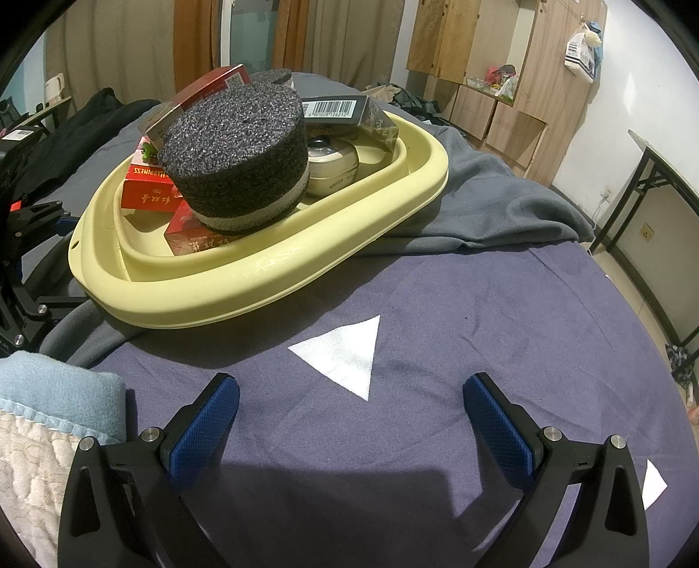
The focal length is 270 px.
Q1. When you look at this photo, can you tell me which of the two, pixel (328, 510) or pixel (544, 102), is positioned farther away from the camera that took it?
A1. pixel (544, 102)

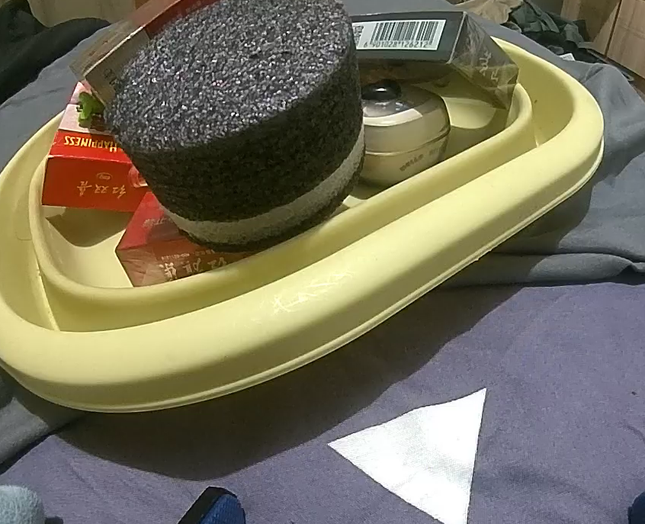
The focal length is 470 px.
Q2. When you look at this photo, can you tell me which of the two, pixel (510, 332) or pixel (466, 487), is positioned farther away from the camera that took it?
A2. pixel (510, 332)

